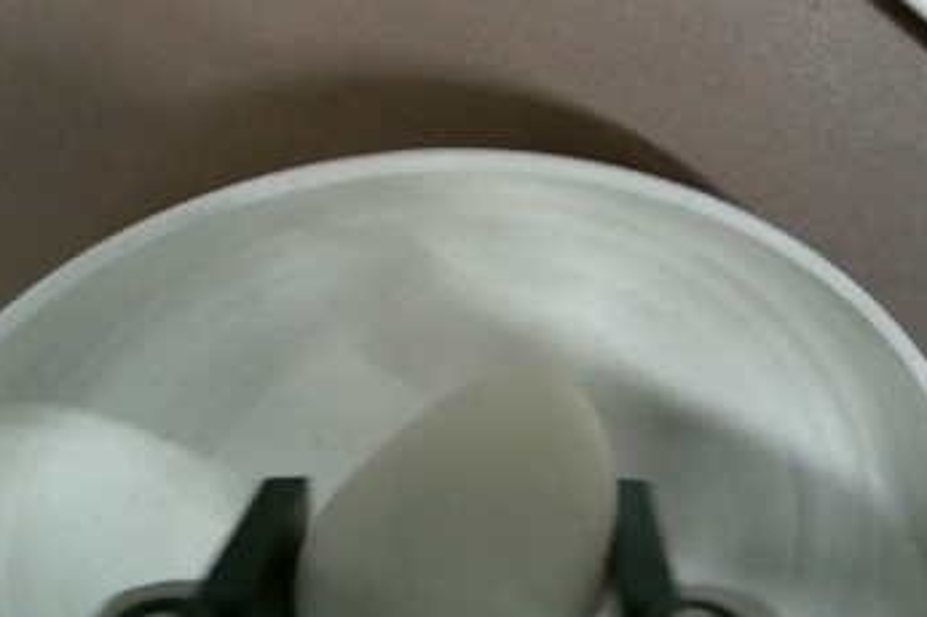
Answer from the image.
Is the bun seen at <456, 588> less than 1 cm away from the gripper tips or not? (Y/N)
N
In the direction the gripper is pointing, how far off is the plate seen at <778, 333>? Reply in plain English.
Along where the gripper points, the separation between its tips and the plate seen at <778, 333> is 1.1 cm.
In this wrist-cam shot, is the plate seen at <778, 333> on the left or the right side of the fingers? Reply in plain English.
Horizontally, the plate seen at <778, 333> is offset from the gripper to the right.
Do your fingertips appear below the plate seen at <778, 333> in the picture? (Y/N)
Y.
